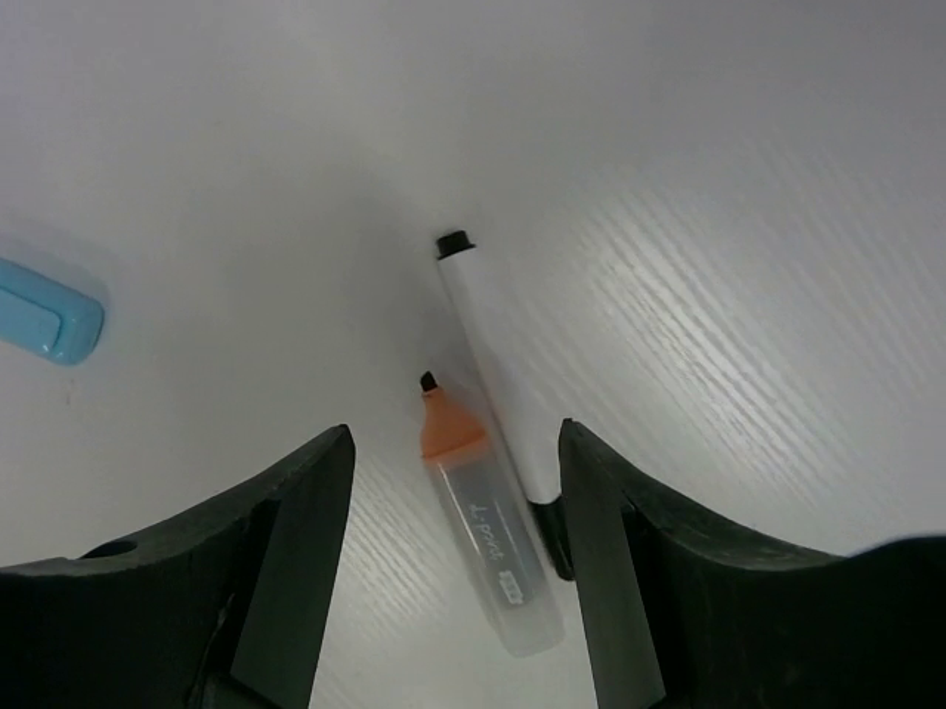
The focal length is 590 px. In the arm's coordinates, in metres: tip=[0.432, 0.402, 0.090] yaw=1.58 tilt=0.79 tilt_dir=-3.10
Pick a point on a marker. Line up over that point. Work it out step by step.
Marker: pixel (526, 421)
Spot straight below the gripper: (464, 404)
Offset right in the image ≈ 0.020 m
Offset up in the image ≈ -0.006 m
Image right, in the arm's axes = (cos(yaw), sin(yaw)) = (cos(1.58), sin(1.58)) = (-0.009, 1.000)
Image up, in the arm's axes = (-sin(yaw), cos(yaw)) = (-1.000, -0.009)
Move = offset right × image right + offset up × image up = 0.020 × (-0.009, 1.000) + (-0.006) × (-1.000, -0.009) = (0.006, 0.020) m
New position = tip + move = (0.432, 0.402) + (0.006, 0.020) = (0.438, 0.422) m
Length of the move = √(0.006² + 0.020²) = 0.021 m
Lined up already (within 0.02 m)? 0.021 ≥ 0.02, so no
